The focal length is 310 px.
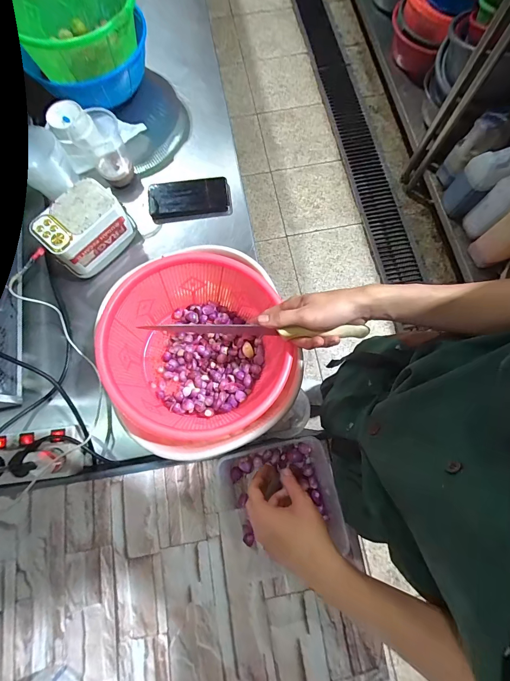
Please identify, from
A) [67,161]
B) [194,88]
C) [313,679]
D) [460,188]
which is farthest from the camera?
[460,188]

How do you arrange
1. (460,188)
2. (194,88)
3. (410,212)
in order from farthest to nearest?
(410,212)
(460,188)
(194,88)

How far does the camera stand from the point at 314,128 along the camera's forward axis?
171.0 centimetres

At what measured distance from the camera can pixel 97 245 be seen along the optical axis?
58.0cm

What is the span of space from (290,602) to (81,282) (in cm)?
65.5

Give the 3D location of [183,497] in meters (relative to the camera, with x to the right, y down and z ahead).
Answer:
(-0.115, 0.250, 0.492)

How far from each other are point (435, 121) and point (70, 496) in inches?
72.90

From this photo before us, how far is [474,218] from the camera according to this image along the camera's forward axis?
1252mm

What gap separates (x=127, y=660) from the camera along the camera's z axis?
43.7cm

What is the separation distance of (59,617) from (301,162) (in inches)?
75.14

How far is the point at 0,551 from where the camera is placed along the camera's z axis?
476 millimetres

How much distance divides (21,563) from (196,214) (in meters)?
0.669

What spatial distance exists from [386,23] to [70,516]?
2.317 m

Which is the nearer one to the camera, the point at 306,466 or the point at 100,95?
the point at 306,466

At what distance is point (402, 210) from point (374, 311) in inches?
60.43

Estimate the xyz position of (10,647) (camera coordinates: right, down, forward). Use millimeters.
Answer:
(-351, 440, 443)

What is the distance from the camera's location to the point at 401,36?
1.441 m

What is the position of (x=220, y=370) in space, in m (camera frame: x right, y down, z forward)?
(-0.058, 0.051, 0.522)

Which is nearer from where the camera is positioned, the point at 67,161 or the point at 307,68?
the point at 67,161

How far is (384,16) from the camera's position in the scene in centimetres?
158.4

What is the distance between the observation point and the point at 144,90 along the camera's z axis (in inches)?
27.80

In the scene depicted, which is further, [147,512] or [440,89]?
[440,89]

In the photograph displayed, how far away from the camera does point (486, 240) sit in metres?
1.249
